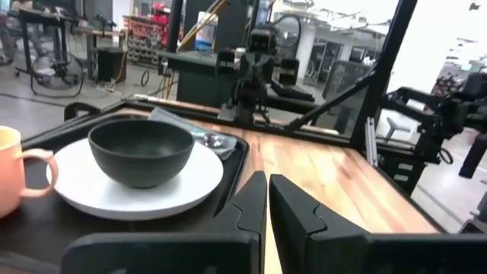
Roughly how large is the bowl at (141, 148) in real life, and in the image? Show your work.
True size ≈ 13.6 cm
Opposite edges: (93, 153), (190, 153)
Size in the image = 190 - 93 = 97 px
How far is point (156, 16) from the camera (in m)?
4.202
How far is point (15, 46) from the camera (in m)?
3.365
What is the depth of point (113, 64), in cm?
369.6
